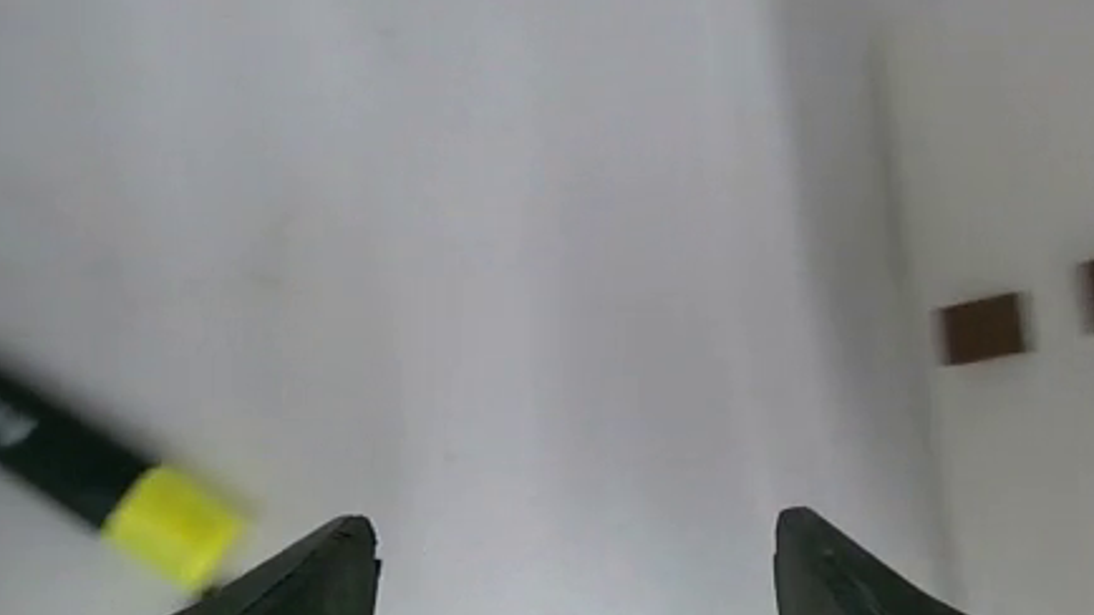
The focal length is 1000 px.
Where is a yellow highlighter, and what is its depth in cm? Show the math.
Pixel: (165, 517)
Edge pixels: (50, 497), (91, 427)
Size in the image = sqrt((91 - 50)^2 + (497 - 427)^2) = 81 px
Physical size: about 2.3 cm
Depth = focal length * physical size / size in the image = 1000 * 2.3 / 81 = 28.4 cm
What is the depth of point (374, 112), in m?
0.34
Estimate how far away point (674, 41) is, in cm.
36.7
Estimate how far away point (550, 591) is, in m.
0.34
